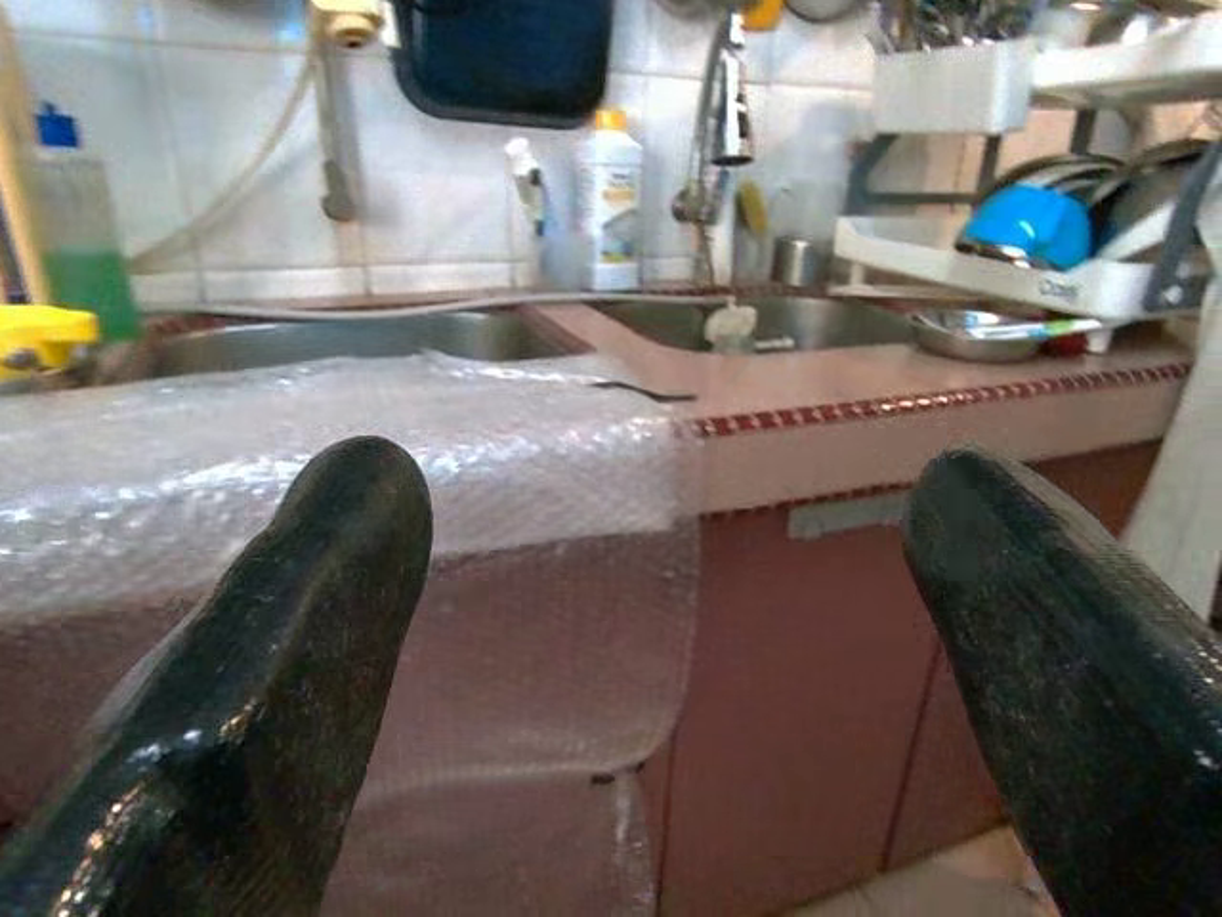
**What's the white bottle at 608,153's width?**
7.9 cm

**please estimate depth for the white bottle at 608,153**
96.4 cm

**In the real world, how long is the white bottle at 608,153?**
22.3 cm

